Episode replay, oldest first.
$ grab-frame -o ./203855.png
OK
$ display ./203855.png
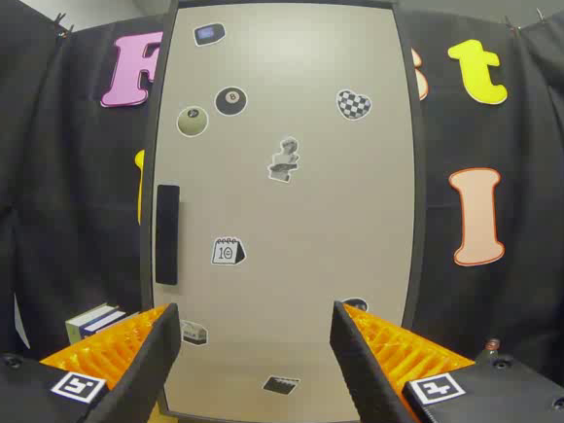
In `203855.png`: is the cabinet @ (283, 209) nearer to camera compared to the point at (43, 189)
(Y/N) Y
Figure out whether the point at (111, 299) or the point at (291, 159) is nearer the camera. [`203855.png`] The point at (291, 159)
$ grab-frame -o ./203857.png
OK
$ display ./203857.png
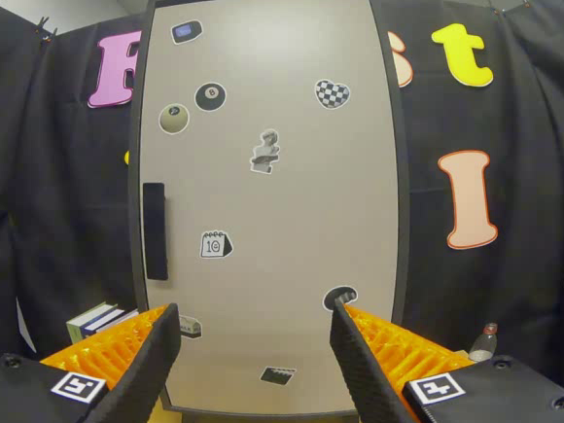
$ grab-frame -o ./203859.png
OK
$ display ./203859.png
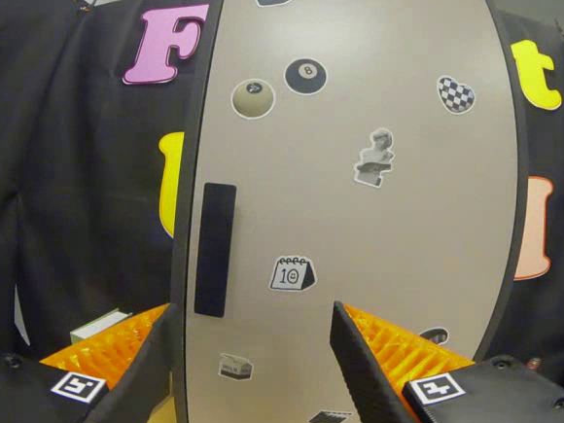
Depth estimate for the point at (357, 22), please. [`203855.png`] Roughly 15.5 inches
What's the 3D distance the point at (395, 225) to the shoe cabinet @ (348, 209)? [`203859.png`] Roughly 2.0 inches
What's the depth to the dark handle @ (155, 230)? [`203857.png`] Roughly 15.6 inches
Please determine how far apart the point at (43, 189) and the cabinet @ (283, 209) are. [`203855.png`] Roughly 36.5 inches
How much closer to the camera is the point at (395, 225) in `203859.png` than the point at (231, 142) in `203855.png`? 4.1 inches
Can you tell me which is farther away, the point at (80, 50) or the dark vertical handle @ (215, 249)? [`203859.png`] The point at (80, 50)
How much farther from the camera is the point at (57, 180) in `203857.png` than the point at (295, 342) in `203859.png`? 21.2 inches
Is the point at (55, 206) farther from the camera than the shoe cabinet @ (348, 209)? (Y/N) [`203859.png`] Y
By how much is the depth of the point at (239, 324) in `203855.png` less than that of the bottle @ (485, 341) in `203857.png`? 11.4 inches
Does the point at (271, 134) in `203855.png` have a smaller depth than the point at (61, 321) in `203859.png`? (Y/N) Y
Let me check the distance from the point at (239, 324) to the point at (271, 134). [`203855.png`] Roughly 11.7 inches
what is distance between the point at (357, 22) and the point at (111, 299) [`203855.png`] Roughly 40.1 inches
